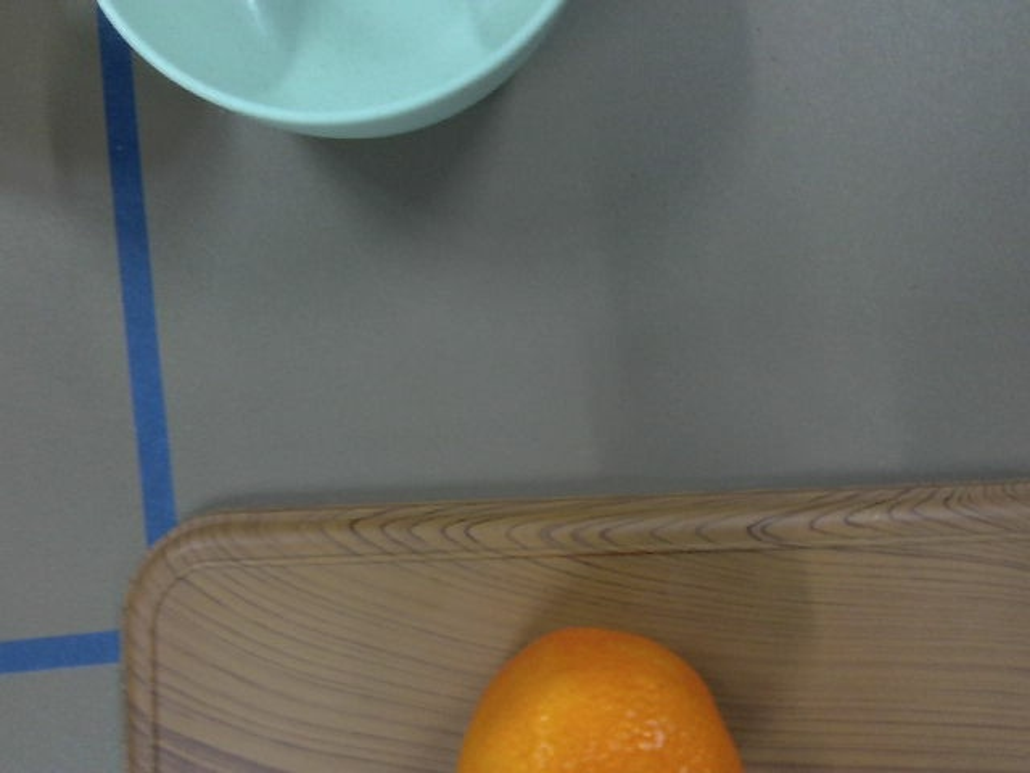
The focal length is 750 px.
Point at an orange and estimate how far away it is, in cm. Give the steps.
Pixel: (591, 699)
Endpoints: (482, 700), (712, 700)
Apparent size = 712 - 482 = 230 px
True size: about 5.6 cm
Distance = focal length * true size / apparent size = 750 * 5.6 / 230 = 18.3 cm
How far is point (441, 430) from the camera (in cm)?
23.1
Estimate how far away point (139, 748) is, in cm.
22.0
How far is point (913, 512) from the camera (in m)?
0.214
